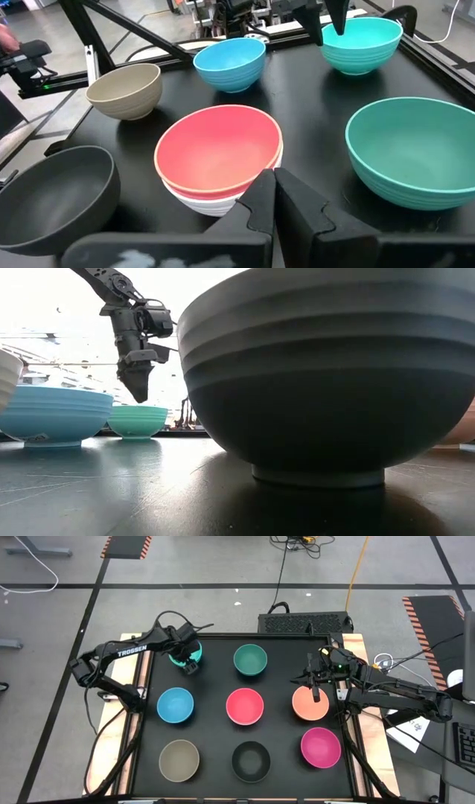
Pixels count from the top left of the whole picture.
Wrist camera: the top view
### Depth to the white bowl at pixel (201,204), please.
26.1 cm.

### Depth to pixel (446,3), please.
298.8 cm.

### Depth to pixel (59,105), please.
297.4 cm.

### Depth to pixel (281,187), please.
8.5 cm.

